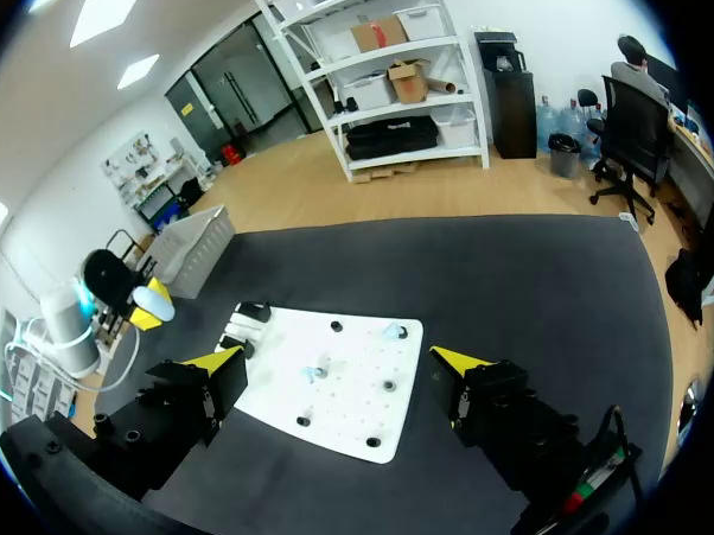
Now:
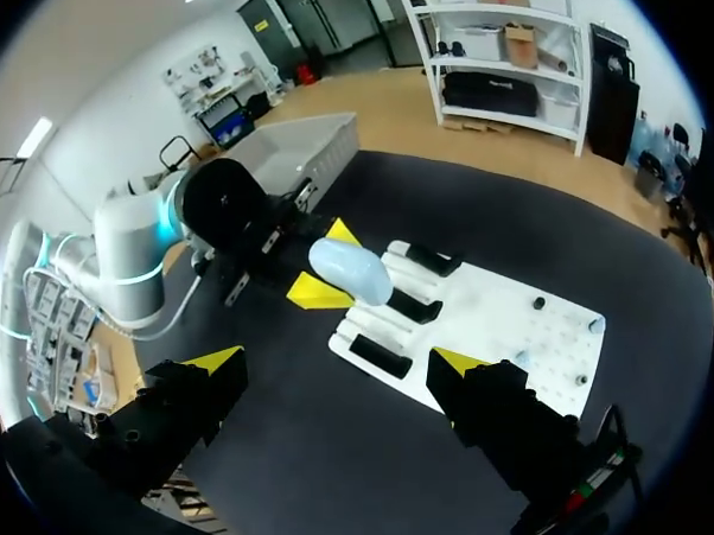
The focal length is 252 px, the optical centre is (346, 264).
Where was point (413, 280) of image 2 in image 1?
[247, 329]
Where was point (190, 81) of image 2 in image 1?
[127, 171]
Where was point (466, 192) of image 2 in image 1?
[296, 250]
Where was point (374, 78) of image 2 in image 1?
[292, 148]
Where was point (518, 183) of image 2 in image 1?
[342, 227]
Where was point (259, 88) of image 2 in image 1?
[190, 174]
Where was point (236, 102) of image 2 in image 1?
[170, 191]
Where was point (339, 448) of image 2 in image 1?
[213, 458]
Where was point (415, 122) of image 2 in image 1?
[328, 185]
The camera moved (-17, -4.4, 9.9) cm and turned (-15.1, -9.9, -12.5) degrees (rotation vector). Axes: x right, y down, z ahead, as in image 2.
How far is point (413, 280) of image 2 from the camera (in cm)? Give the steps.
In image 1: (247, 329)
Lens distortion: too large to triangulate
Estimated depth ≈ 28.3 cm
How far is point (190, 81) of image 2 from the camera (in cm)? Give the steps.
In image 1: (127, 171)
Lens distortion: too large to triangulate
Estimated depth ≈ 239.7 cm
